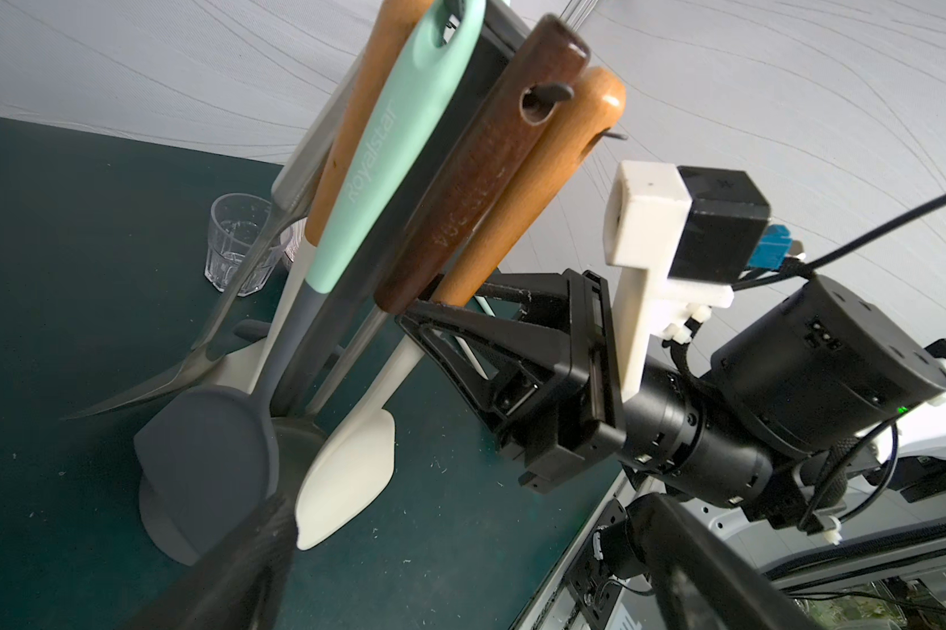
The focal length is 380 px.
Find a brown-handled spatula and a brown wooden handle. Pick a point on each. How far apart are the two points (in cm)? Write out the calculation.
Brown-handled spatula: pixel (463, 190), depth ≈ 12.2 cm
Brown wooden handle: pixel (497, 141), depth ≈ 11.3 cm
Offset in the image plane ≈ 1.5 cm
Depth offset = 12.2 − 11.3 = 0.9 cm
Distance = √(offset in the image plane² + depth offset²) = √(1.5² + 0.9²) = 1.7 cm
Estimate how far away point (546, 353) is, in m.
0.153
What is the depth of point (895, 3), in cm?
52.4
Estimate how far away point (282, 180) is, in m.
0.181
